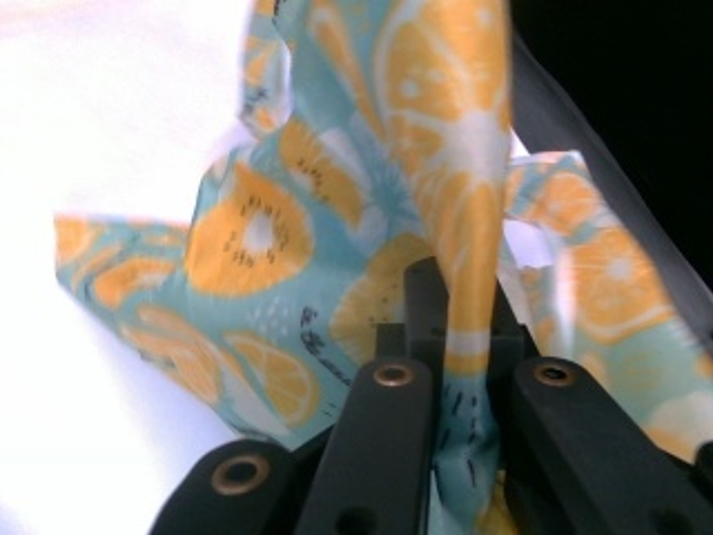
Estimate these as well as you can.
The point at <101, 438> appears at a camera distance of 267 mm.
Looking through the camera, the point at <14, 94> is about 292 mm away.
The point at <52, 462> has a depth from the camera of 259 mm.
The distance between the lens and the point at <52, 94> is 298 mm.
